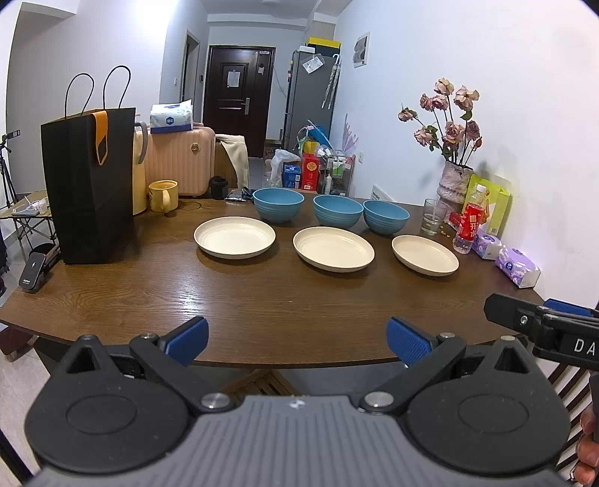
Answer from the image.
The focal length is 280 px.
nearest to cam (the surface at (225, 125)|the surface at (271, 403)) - The surface at (271, 403).
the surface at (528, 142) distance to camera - 0.64 meters.
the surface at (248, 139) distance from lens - 4.85 meters.
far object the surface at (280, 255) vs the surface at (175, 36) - The surface at (175, 36).
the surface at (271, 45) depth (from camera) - 3.99 meters.
